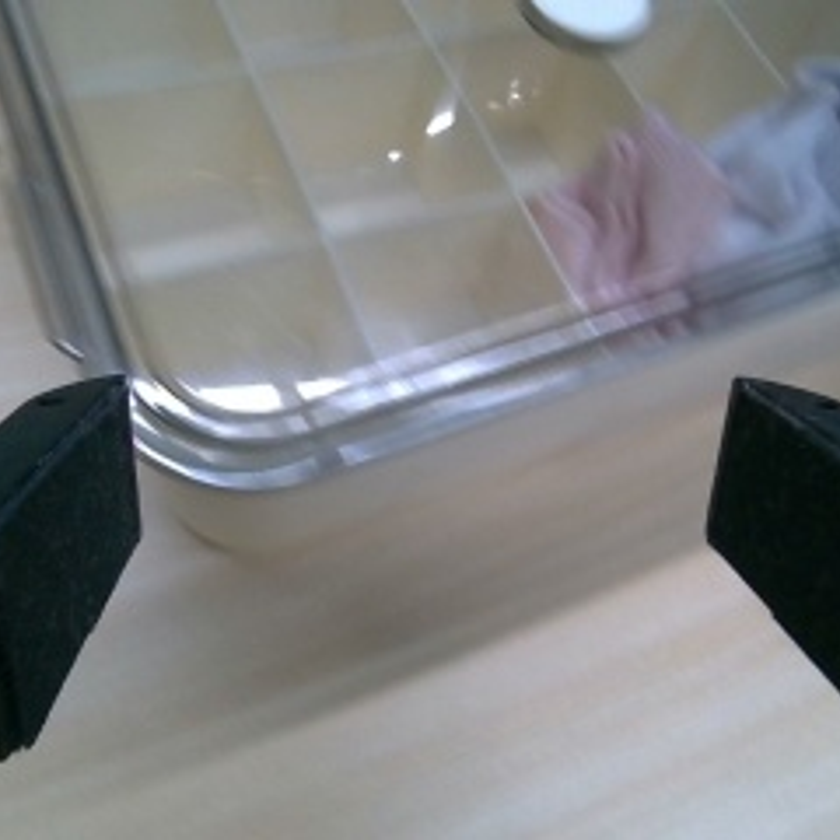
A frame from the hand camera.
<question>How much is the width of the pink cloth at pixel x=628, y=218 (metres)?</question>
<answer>0.052 metres.</answer>
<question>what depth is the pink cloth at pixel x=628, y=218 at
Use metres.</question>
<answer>0.209 metres.</answer>
